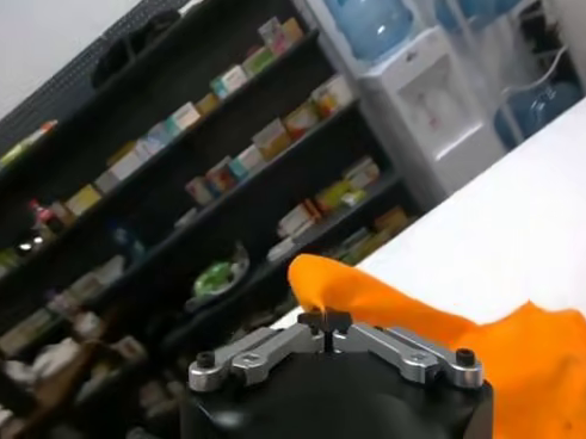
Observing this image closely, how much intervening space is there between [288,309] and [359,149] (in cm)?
85.4

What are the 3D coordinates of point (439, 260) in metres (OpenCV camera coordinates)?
(0.196, 0.055, 0.518)

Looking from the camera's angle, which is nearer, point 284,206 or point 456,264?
point 456,264

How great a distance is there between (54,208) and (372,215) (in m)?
1.44

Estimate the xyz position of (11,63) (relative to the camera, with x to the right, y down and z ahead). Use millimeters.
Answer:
(-1205, -665, 1698)

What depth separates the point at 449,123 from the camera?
155.8 cm

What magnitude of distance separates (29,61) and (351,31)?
1.37m

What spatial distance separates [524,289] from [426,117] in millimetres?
1260

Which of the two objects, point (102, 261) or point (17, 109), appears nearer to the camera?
point (17, 109)

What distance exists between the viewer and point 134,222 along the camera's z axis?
6.330 feet

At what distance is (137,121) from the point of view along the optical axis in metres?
1.77

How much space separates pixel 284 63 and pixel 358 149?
0.52 meters

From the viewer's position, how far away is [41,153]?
5.501 ft

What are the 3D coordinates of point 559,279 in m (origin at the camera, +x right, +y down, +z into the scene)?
(0.265, 0.060, 0.380)

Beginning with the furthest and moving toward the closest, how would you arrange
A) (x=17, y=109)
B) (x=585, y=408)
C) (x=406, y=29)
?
(x=17, y=109), (x=406, y=29), (x=585, y=408)

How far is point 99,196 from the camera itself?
1.72 meters

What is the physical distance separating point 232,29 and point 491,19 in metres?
1.05

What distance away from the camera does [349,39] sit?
1520mm

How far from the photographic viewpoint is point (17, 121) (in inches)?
68.77

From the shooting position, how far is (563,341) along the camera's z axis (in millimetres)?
312

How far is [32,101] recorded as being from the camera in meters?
1.73

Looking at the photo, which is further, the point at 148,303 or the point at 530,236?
the point at 148,303

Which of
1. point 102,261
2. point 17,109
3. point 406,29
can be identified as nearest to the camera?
point 406,29
